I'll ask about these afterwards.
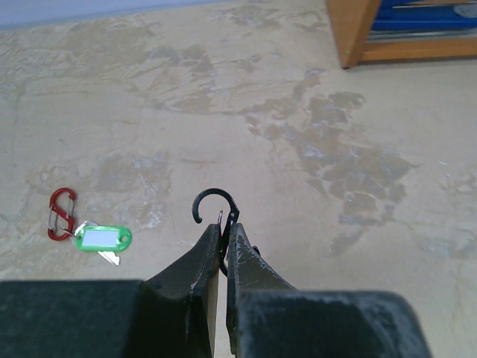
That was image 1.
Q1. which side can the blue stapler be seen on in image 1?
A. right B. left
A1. A

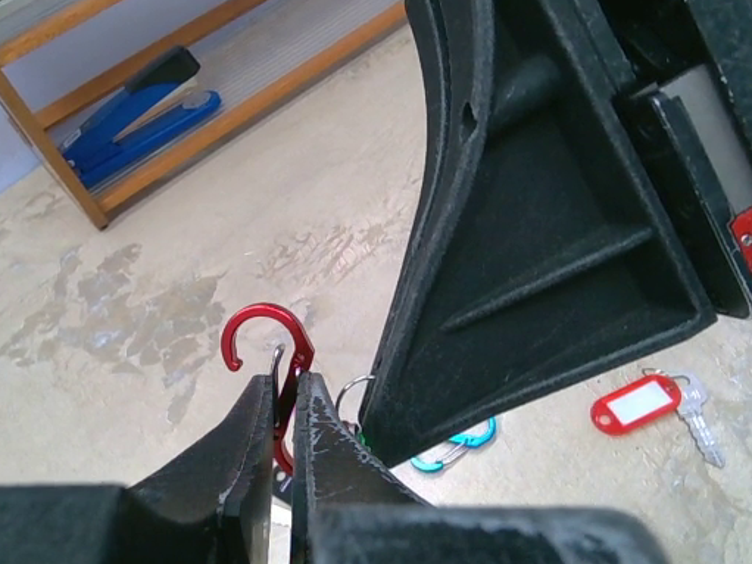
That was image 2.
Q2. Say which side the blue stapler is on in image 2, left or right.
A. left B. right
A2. A

